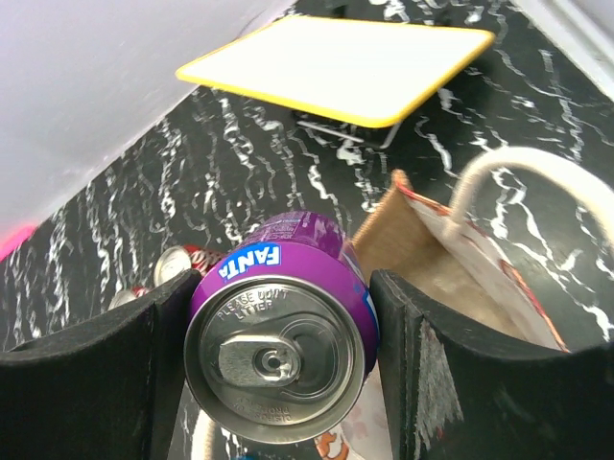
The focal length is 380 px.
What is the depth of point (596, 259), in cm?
31.9
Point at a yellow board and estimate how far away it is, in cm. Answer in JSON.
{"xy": [357, 72], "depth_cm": 35.6}
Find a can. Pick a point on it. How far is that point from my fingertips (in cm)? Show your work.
Where the fingertips would meet: pixel (287, 276), depth: about 14.9 cm
Can: pixel (282, 337), depth: about 10.8 cm
Ahead = object depth - fingertip depth = 10.8 - 14.9 = -4.1 cm
Right of the fingertips: about 0.1 cm
Down from the fingertips: about 1.3 cm
Total distance = sqrt(ahead^2 + right^2 + down^2) = sqrt((-4.1)^2 + 0.1^2 + 1.3^2) = 4.3 cm
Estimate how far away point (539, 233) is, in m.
0.34
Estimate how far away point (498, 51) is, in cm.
40.2
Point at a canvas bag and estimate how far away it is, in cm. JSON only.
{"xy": [425, 240], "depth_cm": 35.9}
